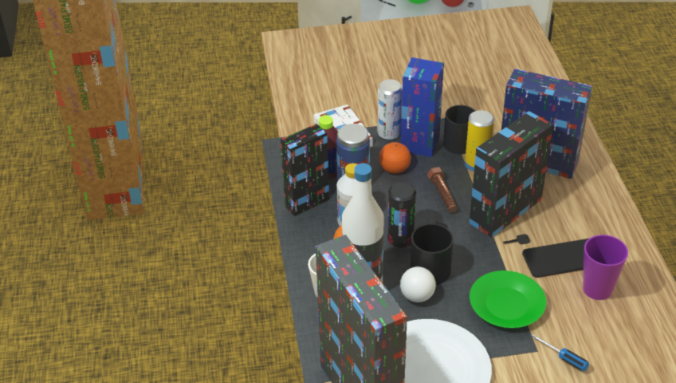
(1) From the mug at pixel (457, 128), how far is the box at pixel (305, 169)? In metres, please. Tell me briefly.
Solution: Best guess: 0.37 meters.
(2) Distance between the surface at (9, 3) and the bolt at pixel (442, 187) please
In metres, please. Answer in a sentence.
Solution: They're about 2.62 meters apart.
(3) Find the distance between the bolt at pixel (442, 187) and the camera. In metres, please. Tell me briefly.
Solution: Depth: 2.21 meters.
(4) What's the camera's distance to the surface at (148, 278)? In metres, please. Tell me briefly.
Solution: Approximately 3.27 meters.
